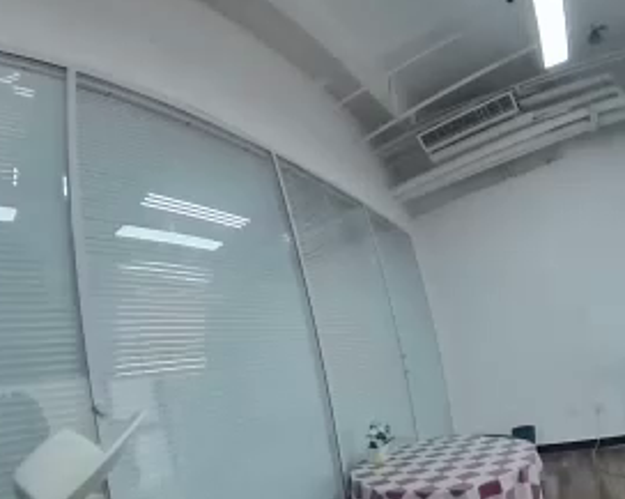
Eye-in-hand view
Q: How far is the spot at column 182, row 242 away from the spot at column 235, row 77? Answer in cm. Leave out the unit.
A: 128.7
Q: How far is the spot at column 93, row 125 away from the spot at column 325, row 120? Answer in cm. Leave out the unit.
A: 208.4
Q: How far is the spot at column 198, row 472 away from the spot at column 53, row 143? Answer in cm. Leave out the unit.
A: 113.8
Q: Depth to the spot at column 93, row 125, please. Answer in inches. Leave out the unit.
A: 43.5
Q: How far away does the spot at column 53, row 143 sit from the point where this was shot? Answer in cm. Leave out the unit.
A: 92.8
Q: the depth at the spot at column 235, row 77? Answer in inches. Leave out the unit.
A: 80.1
